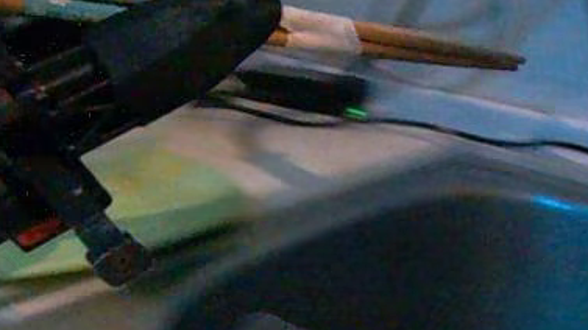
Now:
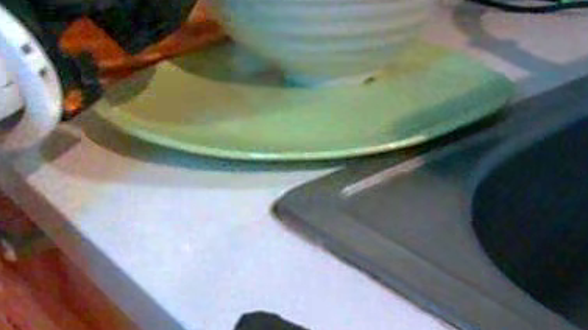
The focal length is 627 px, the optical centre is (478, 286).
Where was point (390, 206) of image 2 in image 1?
[55, 329]
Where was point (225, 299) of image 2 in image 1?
out of view
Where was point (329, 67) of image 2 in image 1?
hidden
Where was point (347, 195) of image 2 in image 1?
[7, 319]
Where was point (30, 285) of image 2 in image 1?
out of view
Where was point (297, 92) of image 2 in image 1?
hidden
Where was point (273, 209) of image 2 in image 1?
out of view
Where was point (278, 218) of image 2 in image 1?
out of view
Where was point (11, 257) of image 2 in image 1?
out of view
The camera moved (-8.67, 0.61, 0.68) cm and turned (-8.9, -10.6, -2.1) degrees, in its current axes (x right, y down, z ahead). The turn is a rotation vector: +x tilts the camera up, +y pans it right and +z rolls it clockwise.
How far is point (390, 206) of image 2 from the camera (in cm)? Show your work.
Same point in image 1: (55, 329)
Lens distortion: small
Without the rotation = (55, 329) rotated by (8.9, 10.6, 2.1) degrees = (206, 220)
Parallax in x = 206 - 390 = -184 px
Pixels from centre = 206 - 478 = -272 px
Depth = (focal length * move right - pixels from centre * move ahead) / parallax = (627 * (-8.67) - (-272) * 0.68) / (-184) = (-5436.09 - (-184.96)) / (-184) = -5251.13 / (-184) = 28.5 cm
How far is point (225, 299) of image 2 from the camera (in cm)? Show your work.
Same point in image 1: out of view, so can't triangulate
Depth ≈ 22.9 cm
